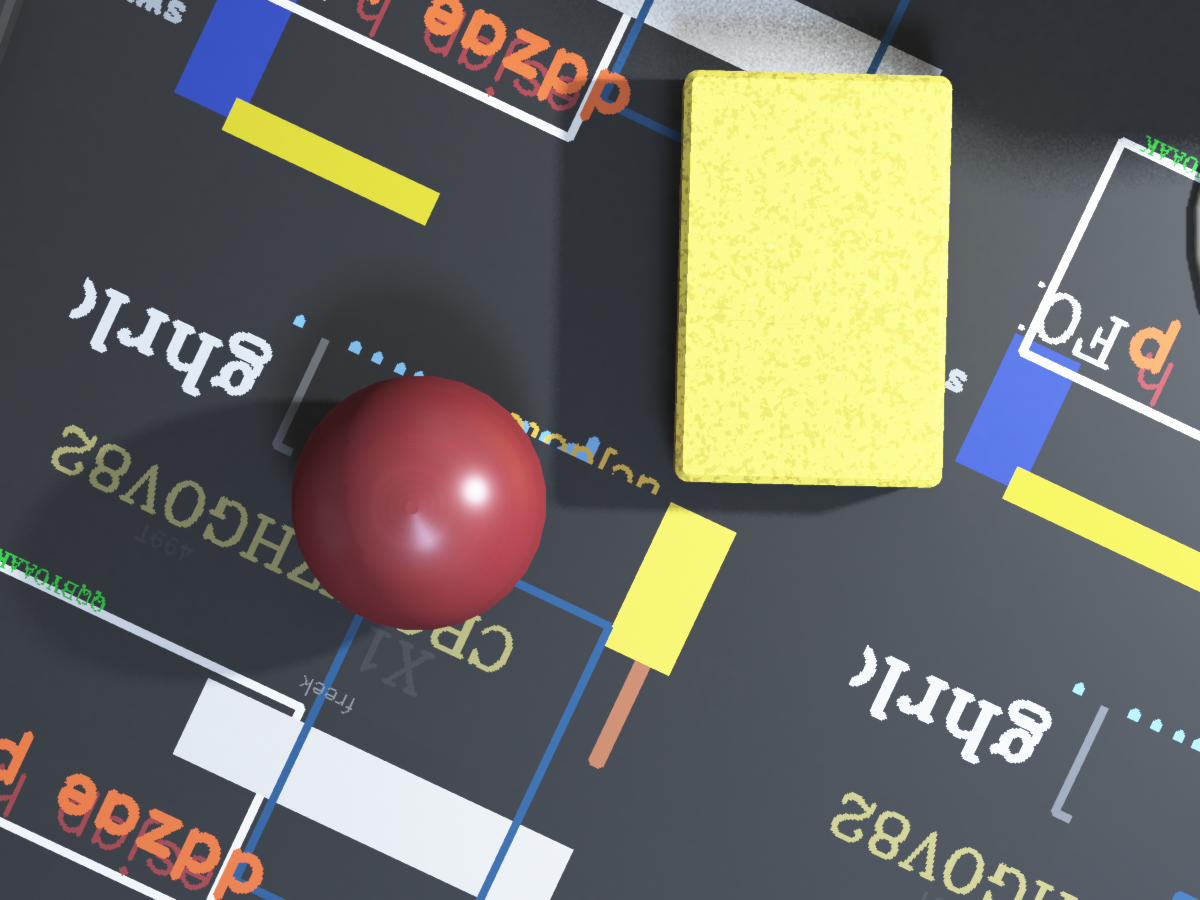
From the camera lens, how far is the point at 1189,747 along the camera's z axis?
903mm

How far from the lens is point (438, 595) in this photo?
0.84 meters

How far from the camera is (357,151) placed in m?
0.90

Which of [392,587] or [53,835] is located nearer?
[392,587]

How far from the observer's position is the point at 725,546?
90.2 cm

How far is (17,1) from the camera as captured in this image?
88.9 cm

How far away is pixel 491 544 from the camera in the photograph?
843 millimetres

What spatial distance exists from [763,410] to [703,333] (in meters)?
0.03

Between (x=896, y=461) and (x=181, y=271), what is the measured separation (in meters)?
0.20

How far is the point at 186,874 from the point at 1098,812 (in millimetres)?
249

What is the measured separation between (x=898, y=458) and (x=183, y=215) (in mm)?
204

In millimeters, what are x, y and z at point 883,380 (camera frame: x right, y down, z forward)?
(74, -18, 870)

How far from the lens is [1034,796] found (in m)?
0.90

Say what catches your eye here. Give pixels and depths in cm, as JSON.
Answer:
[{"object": "sponge", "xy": [812, 278], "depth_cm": 87.0}]

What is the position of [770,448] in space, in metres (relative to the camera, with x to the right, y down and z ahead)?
(0.045, 0.000, 0.871)

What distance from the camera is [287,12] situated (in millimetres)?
899

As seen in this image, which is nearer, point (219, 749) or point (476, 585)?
point (476, 585)
